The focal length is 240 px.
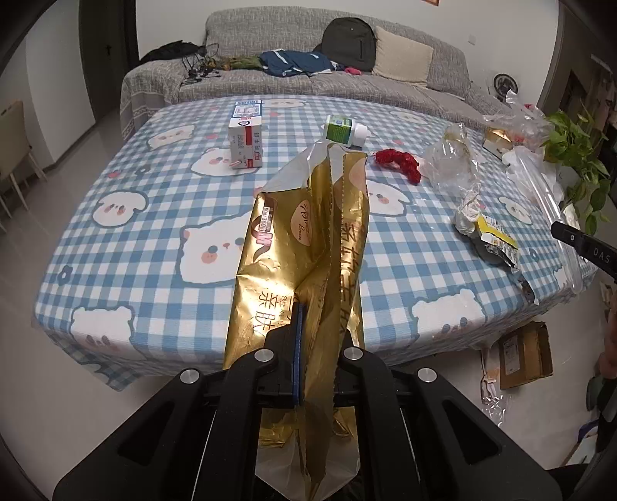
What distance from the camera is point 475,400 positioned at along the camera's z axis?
0.509 meters

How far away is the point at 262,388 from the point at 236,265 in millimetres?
156

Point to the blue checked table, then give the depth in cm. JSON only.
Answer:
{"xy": [135, 239], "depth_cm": 21.6}

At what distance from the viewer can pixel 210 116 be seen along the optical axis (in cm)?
41.6

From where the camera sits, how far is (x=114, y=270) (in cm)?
19.0

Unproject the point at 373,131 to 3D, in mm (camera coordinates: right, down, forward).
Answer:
(133, -242, 416)

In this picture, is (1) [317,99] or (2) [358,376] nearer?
(2) [358,376]

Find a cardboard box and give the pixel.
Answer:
(524,354)

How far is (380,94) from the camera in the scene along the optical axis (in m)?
0.867

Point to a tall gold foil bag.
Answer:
(304, 231)

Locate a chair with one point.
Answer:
[12, 146]

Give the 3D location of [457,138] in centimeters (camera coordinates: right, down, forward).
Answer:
(22.3, -17.0, 27.0)

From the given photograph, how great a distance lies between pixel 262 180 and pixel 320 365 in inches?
10.31

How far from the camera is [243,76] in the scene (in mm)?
834

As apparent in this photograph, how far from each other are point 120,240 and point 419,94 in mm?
1429

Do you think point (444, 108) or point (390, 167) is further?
point (444, 108)

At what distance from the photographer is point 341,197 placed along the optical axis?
0.089 metres

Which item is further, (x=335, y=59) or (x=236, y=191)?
(x=335, y=59)

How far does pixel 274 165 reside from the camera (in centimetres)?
30.9

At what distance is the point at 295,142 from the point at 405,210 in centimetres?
20.4

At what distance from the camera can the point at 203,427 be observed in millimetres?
54
